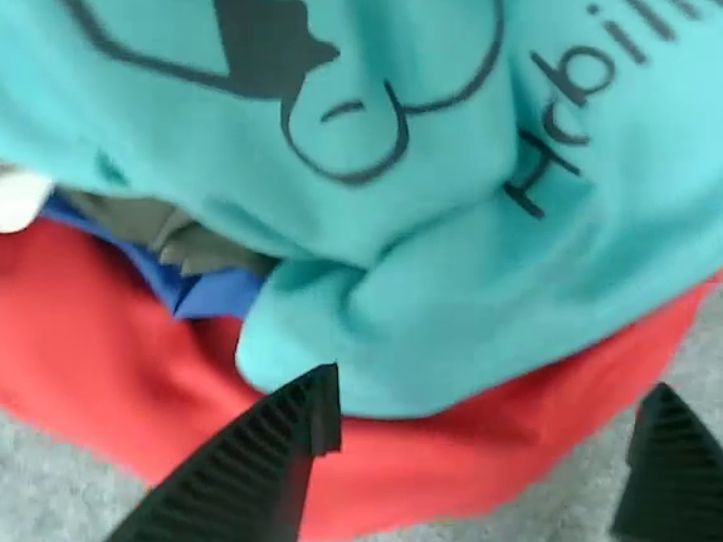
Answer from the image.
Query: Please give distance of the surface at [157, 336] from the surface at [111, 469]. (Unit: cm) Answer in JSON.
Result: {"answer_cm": 8.0}
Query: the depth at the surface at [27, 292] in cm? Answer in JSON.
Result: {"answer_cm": 16.3}
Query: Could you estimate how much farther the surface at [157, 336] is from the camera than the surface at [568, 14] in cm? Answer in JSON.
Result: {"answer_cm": 5.1}
